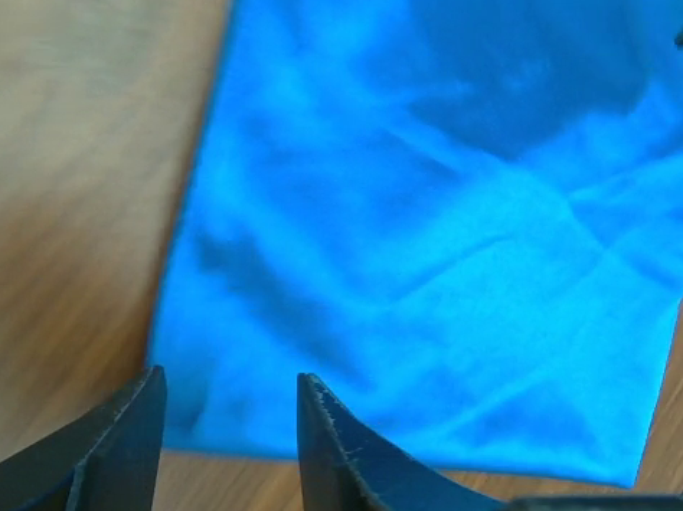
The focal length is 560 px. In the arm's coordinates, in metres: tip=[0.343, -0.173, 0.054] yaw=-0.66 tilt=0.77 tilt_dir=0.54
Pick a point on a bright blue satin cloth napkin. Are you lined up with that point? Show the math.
Bright blue satin cloth napkin: pixel (444, 215)
Going straight down, the gripper lands at: (193, 348)
Offset right in the picture ~ 0.100 m
Offset up in the picture ~ 0.044 m
Picture right, in the arm's axes = (cos(yaw), sin(yaw)) = (cos(-0.66), sin(-0.66)) = (0.790, -0.613)
Picture up, in the arm's axes = (-sin(yaw), cos(yaw)) = (0.613, 0.790)
Move = offset right * picture right + offset up * picture up = 0.100 * (0.790, -0.613) + 0.044 * (0.613, 0.790) = (0.106, -0.027) m
Goal = tip + move = (0.343, -0.173) + (0.106, -0.027) = (0.449, -0.200) m
Length of the move = sqrt(0.106**2 + (-0.027)**2) = 0.109 m
Lined up (within 0.02 m)? 0.109 >= 0.02, so no
